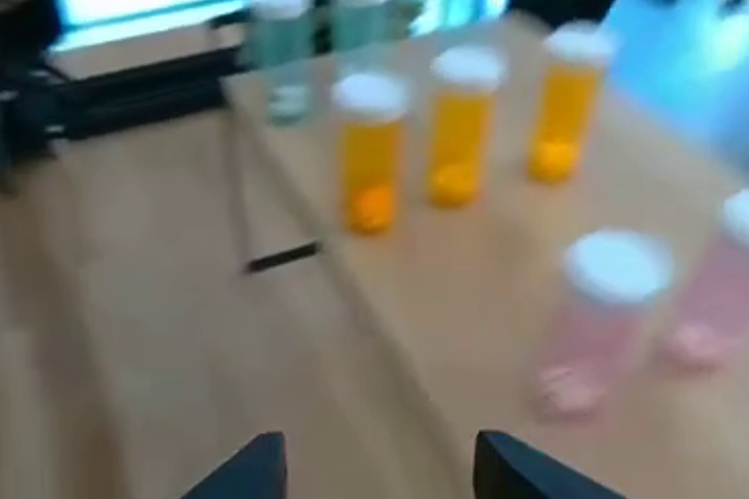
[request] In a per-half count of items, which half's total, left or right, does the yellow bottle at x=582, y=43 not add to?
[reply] left
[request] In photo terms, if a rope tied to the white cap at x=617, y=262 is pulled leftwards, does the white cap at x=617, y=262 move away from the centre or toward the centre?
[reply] toward the centre
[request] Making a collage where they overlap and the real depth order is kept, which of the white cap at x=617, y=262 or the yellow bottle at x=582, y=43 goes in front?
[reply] the white cap
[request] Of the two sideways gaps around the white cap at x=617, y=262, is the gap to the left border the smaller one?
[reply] no
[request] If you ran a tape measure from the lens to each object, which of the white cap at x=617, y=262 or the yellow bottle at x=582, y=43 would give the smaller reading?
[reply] the white cap
